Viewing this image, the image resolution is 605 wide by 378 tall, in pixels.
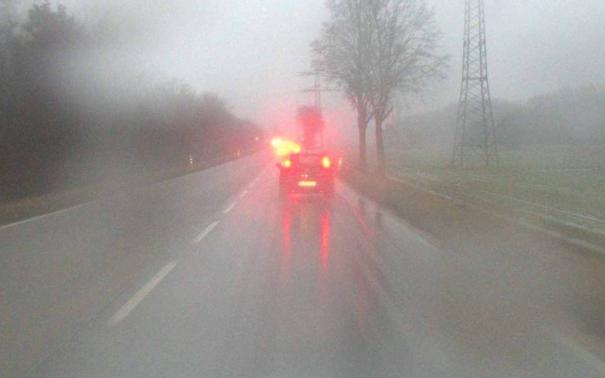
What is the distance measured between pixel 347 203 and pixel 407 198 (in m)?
1.71

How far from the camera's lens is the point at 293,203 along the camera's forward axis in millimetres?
23007

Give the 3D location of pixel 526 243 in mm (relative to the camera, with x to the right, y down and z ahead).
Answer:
(3502, 805, 12639)

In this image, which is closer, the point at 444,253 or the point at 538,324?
the point at 538,324

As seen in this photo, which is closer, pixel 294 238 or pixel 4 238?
pixel 4 238

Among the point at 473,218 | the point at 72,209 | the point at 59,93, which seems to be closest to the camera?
the point at 473,218

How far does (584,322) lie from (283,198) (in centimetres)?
1572

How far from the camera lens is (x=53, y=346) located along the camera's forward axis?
20.8ft

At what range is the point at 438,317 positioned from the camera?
7526 mm

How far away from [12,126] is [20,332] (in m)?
22.9

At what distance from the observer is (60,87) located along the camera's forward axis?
34.7 m

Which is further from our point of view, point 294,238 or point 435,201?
point 294,238

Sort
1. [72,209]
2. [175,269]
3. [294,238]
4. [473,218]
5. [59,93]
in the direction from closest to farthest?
[175,269] → [473,218] → [72,209] → [294,238] → [59,93]

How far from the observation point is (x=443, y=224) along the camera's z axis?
52.6ft

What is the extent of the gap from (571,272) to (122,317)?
5299 millimetres

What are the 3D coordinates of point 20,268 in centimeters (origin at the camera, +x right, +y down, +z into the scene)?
(-362, 97, 1039)

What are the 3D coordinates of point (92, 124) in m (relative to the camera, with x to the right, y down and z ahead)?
(-11.74, -3.47, 45.02)

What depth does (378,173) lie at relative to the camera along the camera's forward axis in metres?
43.7

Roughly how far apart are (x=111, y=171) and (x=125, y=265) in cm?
3578

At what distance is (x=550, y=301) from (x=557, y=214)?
30391 mm

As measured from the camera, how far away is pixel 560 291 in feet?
29.0

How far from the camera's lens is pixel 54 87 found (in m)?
34.7

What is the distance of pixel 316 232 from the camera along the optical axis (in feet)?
75.7
